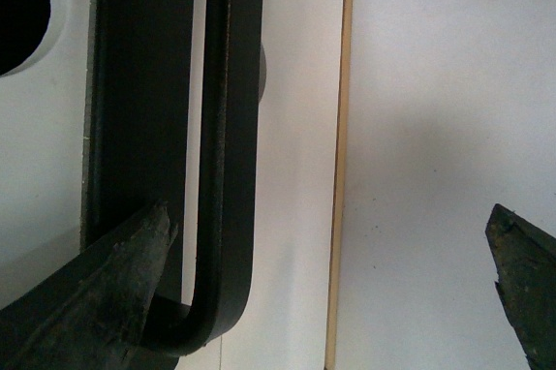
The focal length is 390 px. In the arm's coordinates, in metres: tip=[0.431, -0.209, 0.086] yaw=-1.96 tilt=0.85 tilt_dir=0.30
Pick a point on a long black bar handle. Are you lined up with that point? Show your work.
Long black bar handle: pixel (233, 99)
Where the gripper would land, going straight down: (441, 203)
Offset right in the picture ~ -0.004 m
Offset up in the picture ~ 0.028 m
Picture right, in the arm's axes = (cos(yaw), sin(yaw)) = (cos(-1.96), sin(-1.96)) = (-0.379, -0.925)
Picture up, in the arm's axes = (-sin(yaw), cos(yaw)) = (0.925, -0.379)
Move = offset right * picture right + offset up * picture up = -0.004 * (-0.379, -0.925) + 0.028 * (0.925, -0.379) = (0.027, -0.007) m
Goal = tip + move = (0.431, -0.209) + (0.027, -0.007) = (0.458, -0.216) m
Length of the move = sqrt(0.027**2 + (-0.007)**2) = 0.028 m
Lined up (within 0.02 m)? 0.028 >= 0.02, so no
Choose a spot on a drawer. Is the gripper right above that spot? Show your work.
Drawer: pixel (35, 148)
Where the gripper would land, going straight down: (441, 203)
Offset right in the picture ~ -0.038 m
Offset up in the picture ~ 0.017 m
Picture right, in the arm's axes = (cos(yaw), sin(yaw)) = (cos(-1.96), sin(-1.96)) = (-0.379, -0.925)
Picture up, in the arm's axes = (-sin(yaw), cos(yaw)) = (0.925, -0.379)
Move = offset right * picture right + offset up * picture up = -0.038 * (-0.379, -0.925) + 0.017 * (0.925, -0.379) = (0.030, 0.029) m
Goal = tip + move = (0.431, -0.209) + (0.030, 0.029) = (0.461, -0.180) m
Length of the move = sqrt(0.030**2 + 0.029**2) = 0.042 m
Lined up (within 0.02 m)? 0.042 >= 0.02, so no
